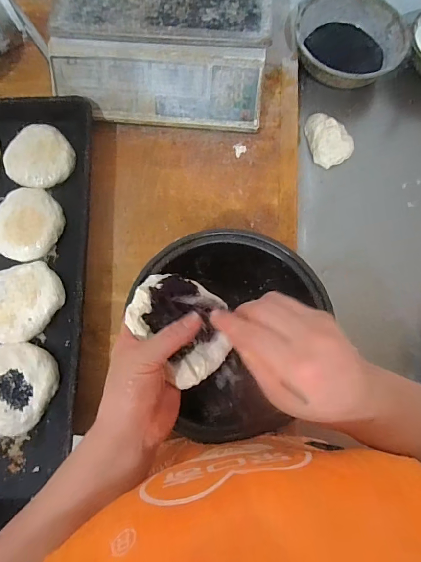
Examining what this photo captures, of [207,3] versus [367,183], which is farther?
[367,183]

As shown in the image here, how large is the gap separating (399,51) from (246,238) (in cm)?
51.7

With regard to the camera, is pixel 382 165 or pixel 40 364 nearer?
pixel 40 364

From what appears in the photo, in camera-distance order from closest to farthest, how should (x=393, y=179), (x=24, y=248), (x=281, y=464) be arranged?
(x=281, y=464)
(x=24, y=248)
(x=393, y=179)

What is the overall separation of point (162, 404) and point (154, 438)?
1.13 inches

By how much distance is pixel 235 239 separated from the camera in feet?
1.490

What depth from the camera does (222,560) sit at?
0.202 meters

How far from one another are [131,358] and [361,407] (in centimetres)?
18.8

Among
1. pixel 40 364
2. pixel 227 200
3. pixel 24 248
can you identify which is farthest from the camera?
pixel 227 200

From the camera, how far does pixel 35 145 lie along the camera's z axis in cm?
58.1

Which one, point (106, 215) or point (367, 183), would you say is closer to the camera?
point (106, 215)

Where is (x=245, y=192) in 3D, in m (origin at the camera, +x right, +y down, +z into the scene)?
(0.057, -0.144, 0.615)

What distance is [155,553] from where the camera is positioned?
0.217 metres

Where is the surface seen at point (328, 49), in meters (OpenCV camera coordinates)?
(0.227, -0.448, 0.726)

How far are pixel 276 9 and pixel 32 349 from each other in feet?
2.476

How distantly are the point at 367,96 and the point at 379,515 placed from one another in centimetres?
75.2

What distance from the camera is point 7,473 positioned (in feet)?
1.573

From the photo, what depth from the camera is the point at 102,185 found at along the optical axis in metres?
0.605

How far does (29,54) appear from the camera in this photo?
0.685m

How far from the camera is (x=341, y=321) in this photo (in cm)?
60.9

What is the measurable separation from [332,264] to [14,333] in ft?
1.604

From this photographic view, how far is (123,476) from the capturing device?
1.005 ft

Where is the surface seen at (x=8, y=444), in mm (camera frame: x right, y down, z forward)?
(-262, 211, 489)
